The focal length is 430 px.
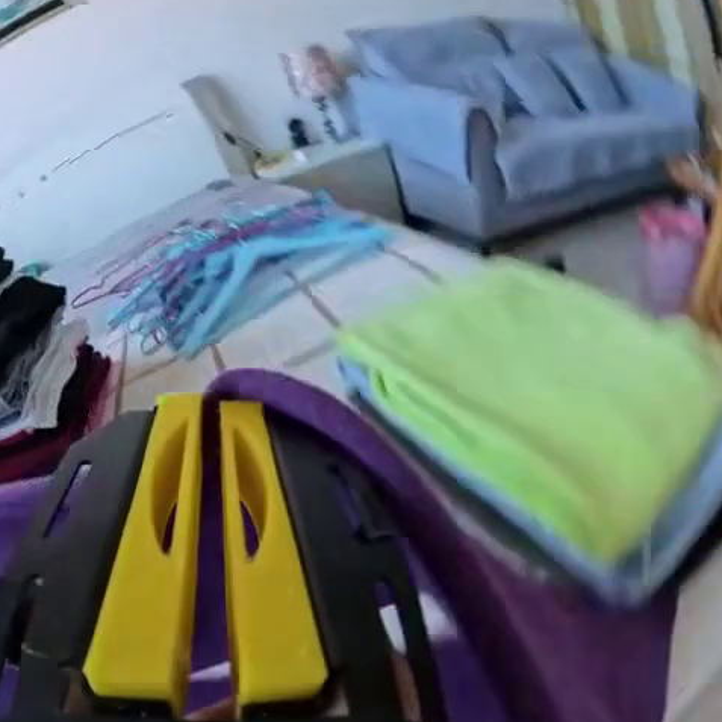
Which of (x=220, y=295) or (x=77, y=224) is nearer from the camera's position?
(x=220, y=295)

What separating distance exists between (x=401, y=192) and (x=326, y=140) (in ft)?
1.460

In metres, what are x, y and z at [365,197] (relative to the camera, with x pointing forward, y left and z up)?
(1.891, -0.050, 0.718)

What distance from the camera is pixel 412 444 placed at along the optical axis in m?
0.397

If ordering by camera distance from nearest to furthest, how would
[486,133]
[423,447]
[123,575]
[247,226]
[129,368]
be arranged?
[123,575] → [423,447] → [129,368] → [247,226] → [486,133]

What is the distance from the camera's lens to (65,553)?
0.057 metres

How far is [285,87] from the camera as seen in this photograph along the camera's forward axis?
6.074 ft

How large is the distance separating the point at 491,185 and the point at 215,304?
1237 mm

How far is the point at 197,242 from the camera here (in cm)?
82.8

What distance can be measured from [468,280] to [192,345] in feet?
1.381

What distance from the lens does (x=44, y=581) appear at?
51 mm

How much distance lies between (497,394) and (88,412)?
50.5cm

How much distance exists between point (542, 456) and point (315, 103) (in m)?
2.099

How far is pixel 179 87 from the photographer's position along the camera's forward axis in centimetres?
162.6

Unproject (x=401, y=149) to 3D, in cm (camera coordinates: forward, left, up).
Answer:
(176.3, -21.5, 88.5)

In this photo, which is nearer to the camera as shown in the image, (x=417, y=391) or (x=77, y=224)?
(x=417, y=391)

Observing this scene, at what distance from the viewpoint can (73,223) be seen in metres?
1.611

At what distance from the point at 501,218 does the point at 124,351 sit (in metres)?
1.430

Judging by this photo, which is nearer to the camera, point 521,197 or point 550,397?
point 550,397

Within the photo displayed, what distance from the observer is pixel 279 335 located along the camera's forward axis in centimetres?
61.5

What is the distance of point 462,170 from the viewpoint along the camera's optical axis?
4.974ft

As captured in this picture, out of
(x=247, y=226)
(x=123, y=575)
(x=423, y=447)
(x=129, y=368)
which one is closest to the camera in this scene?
(x=123, y=575)

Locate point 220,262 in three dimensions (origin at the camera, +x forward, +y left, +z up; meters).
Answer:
(0.791, 0.258, 0.196)
